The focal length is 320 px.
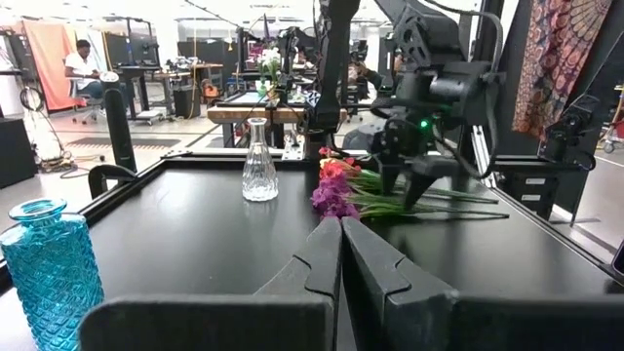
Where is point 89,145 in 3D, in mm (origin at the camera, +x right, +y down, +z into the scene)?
(-2814, -404, 3919)

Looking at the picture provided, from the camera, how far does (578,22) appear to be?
226.4 cm

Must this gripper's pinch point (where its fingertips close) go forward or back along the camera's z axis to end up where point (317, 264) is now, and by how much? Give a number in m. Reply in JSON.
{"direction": "back", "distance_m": 0.039}

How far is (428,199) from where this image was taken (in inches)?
23.75

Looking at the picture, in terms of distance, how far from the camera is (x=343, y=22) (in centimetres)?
60.7

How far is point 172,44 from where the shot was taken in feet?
15.41

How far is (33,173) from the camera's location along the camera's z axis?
305.6 cm

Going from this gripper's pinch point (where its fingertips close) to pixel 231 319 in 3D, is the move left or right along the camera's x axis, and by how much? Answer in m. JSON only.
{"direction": "left", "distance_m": 0.019}

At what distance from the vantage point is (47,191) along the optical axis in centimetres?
275.1

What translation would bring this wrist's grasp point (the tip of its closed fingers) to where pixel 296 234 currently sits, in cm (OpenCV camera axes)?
(-3.6, 6.6, 36.7)

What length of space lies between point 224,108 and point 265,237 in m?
1.47

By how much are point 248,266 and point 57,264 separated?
0.20m

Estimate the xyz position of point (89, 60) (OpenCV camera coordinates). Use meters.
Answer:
(-3.014, -1.570, 4.191)

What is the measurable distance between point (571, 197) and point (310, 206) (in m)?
2.74

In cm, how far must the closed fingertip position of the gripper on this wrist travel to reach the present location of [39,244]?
25.4

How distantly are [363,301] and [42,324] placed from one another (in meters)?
0.31

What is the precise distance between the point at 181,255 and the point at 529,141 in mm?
3161

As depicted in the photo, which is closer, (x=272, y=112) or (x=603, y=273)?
(x=603, y=273)

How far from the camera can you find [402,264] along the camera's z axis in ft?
0.23

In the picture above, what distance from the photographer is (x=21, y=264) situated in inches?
9.30

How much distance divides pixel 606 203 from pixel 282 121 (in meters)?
2.93

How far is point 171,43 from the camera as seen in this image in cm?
469.2

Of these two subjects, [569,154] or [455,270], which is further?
[569,154]

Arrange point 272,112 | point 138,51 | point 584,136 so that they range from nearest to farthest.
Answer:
point 584,136 < point 272,112 < point 138,51

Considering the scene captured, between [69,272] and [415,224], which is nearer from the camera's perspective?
[69,272]

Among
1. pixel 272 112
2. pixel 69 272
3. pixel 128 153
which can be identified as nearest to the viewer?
pixel 69 272

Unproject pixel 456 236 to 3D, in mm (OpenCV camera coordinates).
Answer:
(216, 88, 476)
